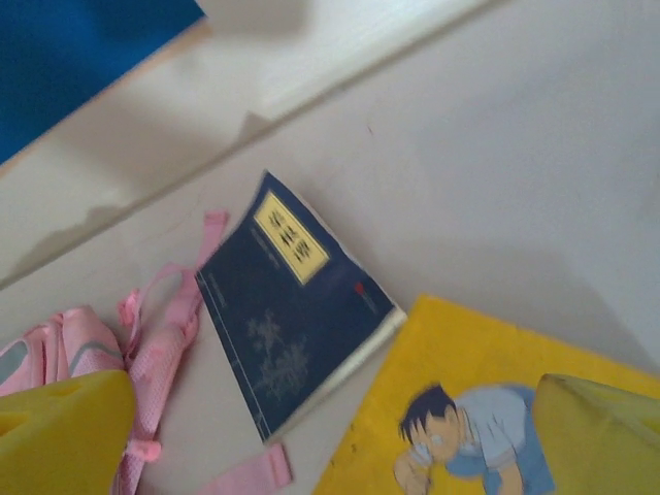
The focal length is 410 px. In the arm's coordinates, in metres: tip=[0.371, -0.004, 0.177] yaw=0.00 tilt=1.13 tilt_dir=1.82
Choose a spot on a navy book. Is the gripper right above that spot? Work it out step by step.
Navy book: at (301, 315)
Where the gripper would land: (471, 465)
Error right in the image ≈ -0.104 m
Error up in the image ≈ 0.104 m
Image right, in the arm's axes = (cos(yaw), sin(yaw)) = (cos(0.00), sin(0.00)) = (1.000, 0.000)
Image up, in the arm's axes = (-sin(yaw), cos(yaw)) = (0.000, 1.000)
Move = error right × image right + error up × image up = -0.104 × (1.000, 0.000) + 0.104 × (0.000, 1.000) = (-0.104, 0.104) m
Goal = tip + move = (0.371, -0.004) + (-0.104, 0.104) = (0.267, 0.100) m
Length of the move = √((-0.104)² + 0.104²) = 0.147 m
Lined up (within 0.02 m)? 0.147 ≥ 0.02, so no
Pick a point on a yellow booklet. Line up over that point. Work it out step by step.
Yellow booklet: at (443, 423)
Where the gripper would land: (471, 465)
Error right in the image ≈ -0.011 m
Error up in the image ≈ 0.021 m
Image right, in the arm's axes = (cos(yaw), sin(yaw)) = (cos(0.00), sin(0.00)) = (1.000, 0.000)
Image up, in the arm's axes = (-sin(yaw), cos(yaw)) = (0.000, 1.000)
Move = error right × image right + error up × image up = -0.011 × (1.000, 0.000) + 0.021 × (0.000, 1.000) = (-0.011, 0.021) m
Goal = tip + move = (0.371, -0.004) + (-0.011, 0.021) = (0.360, 0.017) m
Length of the move = √((-0.011)² + 0.021²) = 0.024 m
Lined up before the move (within 0.02 m)? 0.024 ≥ 0.02, so no
